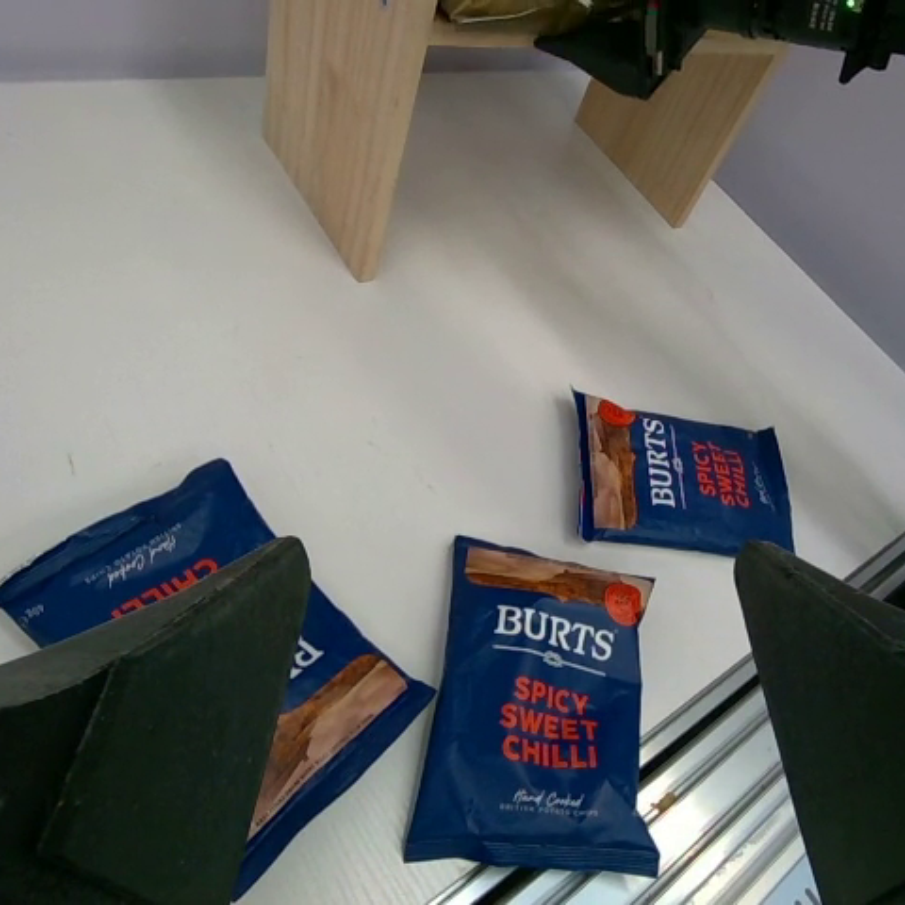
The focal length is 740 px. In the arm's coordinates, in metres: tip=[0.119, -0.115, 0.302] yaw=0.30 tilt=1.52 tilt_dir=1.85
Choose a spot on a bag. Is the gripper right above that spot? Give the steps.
Bag: pixel (530, 758)
Spot straight below the gripper: (341, 830)
Offset right in the image ≈ 0.093 m
Offset up in the image ≈ 0.037 m
Image right, in the arm's axes = (cos(yaw), sin(yaw)) = (cos(0.30), sin(0.30)) = (0.955, 0.296)
Image up, in the arm's axes = (-sin(yaw), cos(yaw)) = (-0.296, 0.955)
Move = offset right · image right + offset up · image up = 0.093 · (0.955, 0.296) + 0.037 · (-0.296, 0.955) = (0.078, 0.063) m
Target = tip + move = (0.119, -0.115) + (0.078, 0.063) = (0.197, -0.052) m
Length of the move = √(0.078² + 0.063²) = 0.100 m
Lined up (within 0.02 m)? 0.100 ≥ 0.02, so no
